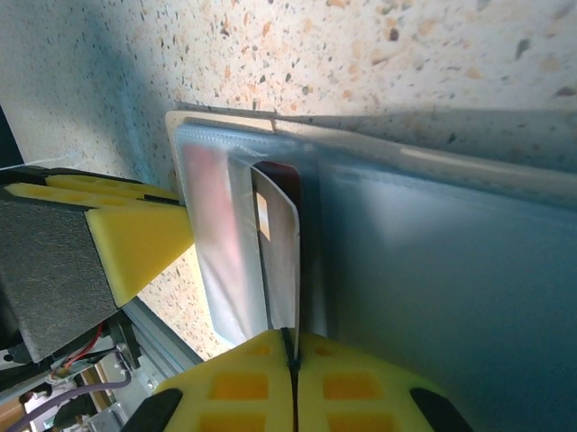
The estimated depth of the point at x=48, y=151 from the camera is 0.37 meters.
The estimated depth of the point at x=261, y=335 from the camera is 0.09 meters.
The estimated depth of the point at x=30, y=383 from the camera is 0.35 meters.
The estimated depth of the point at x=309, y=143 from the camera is 0.09 meters.
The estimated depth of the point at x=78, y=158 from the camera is 0.28 meters.
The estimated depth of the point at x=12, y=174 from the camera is 0.14 meters.
